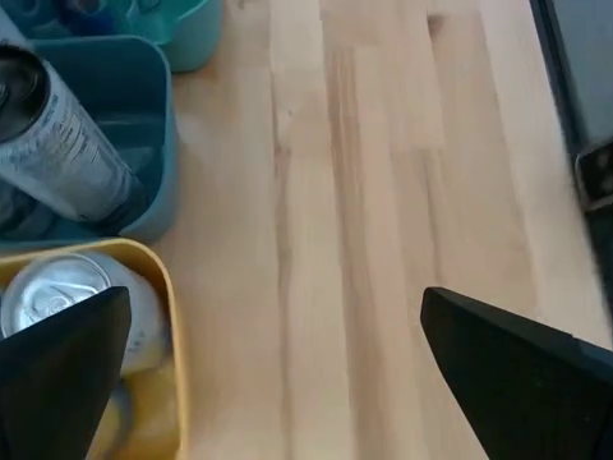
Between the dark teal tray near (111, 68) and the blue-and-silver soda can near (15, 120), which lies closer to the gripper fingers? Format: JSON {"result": "blue-and-silver soda can"}
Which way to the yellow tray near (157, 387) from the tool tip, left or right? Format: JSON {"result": "left"}
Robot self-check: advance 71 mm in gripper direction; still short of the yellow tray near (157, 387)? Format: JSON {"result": true}
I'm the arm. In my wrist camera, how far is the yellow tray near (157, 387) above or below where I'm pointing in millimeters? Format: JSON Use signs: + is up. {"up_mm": -148}
